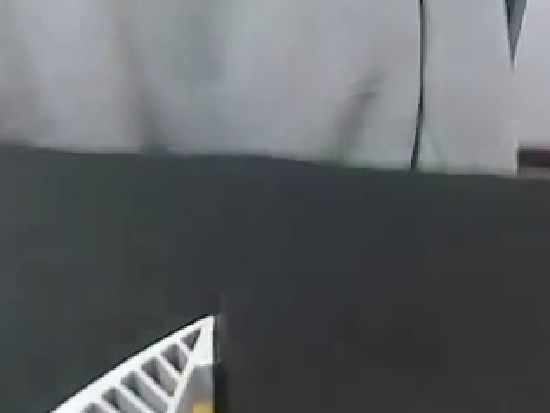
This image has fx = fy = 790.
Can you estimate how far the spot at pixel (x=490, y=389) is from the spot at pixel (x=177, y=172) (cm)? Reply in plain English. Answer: A string stretched from the spot at pixel (x=177, y=172) to the spot at pixel (x=490, y=389) would measure 28.5 cm.
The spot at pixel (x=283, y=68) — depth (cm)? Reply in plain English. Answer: From the lens, the spot at pixel (x=283, y=68) is about 68.4 cm away.
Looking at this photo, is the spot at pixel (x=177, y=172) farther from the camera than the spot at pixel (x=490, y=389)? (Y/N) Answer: Y.
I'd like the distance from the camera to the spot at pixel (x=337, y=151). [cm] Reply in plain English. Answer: The camera's distance to the spot at pixel (x=337, y=151) comes out to 71.3 cm.
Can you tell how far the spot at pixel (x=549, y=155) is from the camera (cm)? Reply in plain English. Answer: Relative to the camera, the spot at pixel (x=549, y=155) sits at a depth of 219.3 cm.
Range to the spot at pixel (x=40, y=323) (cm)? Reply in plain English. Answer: In camera coordinates, the spot at pixel (x=40, y=323) has a depth of 45.9 cm.
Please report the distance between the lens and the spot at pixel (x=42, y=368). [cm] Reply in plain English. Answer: The spot at pixel (x=42, y=368) sits 42.9 cm from the camera.
